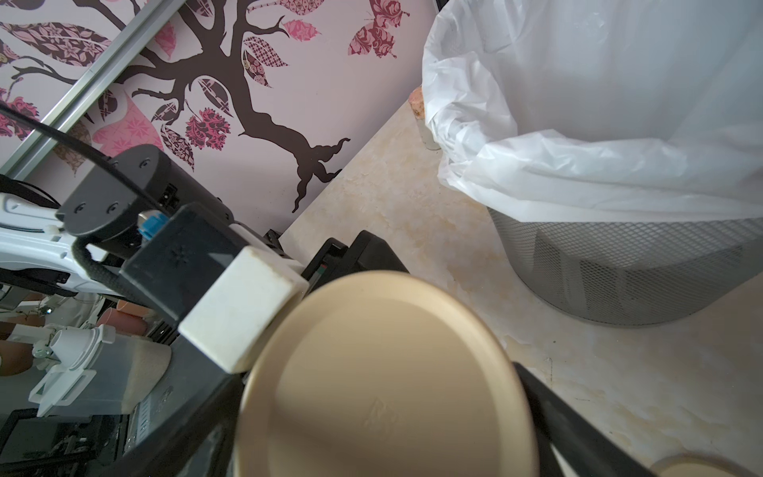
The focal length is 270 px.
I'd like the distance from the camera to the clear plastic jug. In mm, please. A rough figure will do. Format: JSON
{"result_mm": 582}
